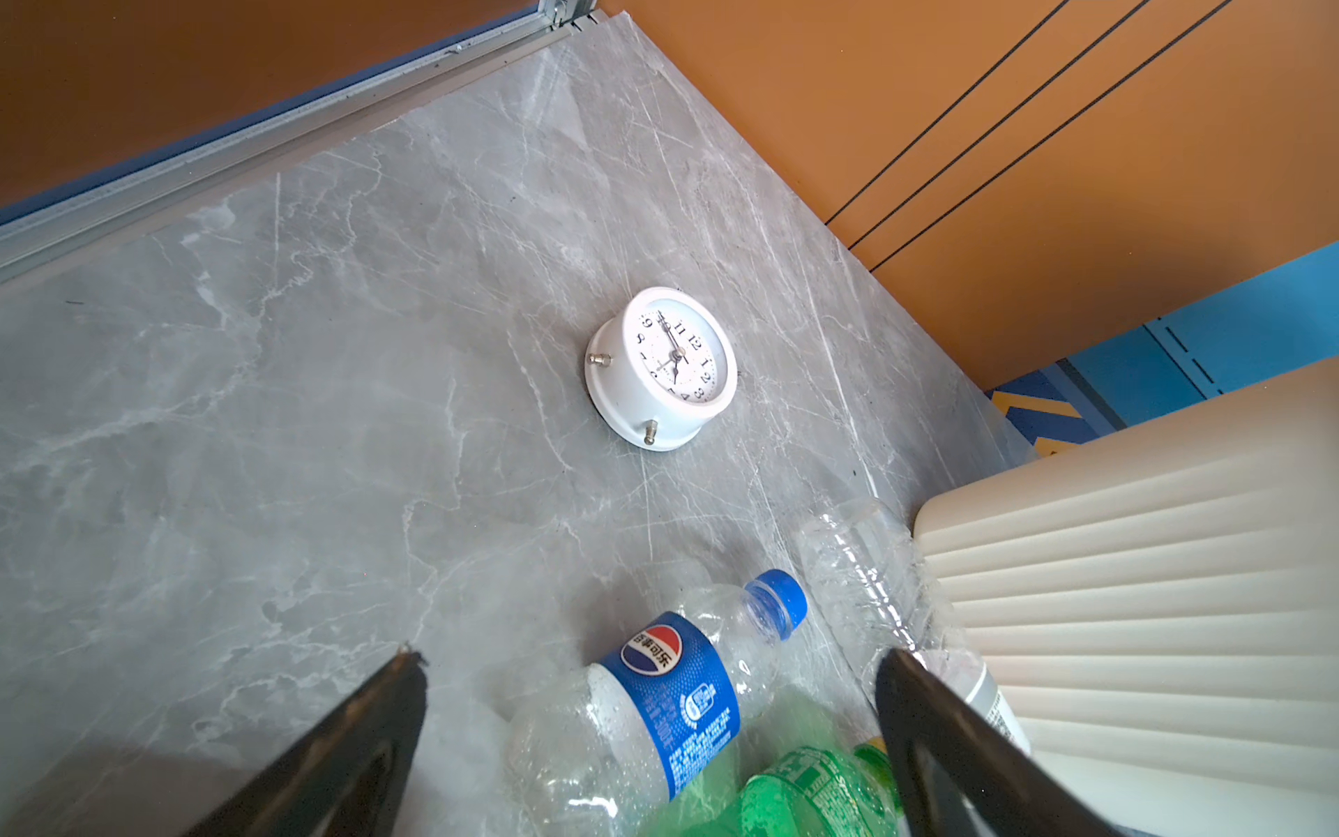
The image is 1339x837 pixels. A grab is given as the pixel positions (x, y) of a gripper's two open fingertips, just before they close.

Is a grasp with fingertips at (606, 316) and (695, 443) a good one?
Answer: Yes

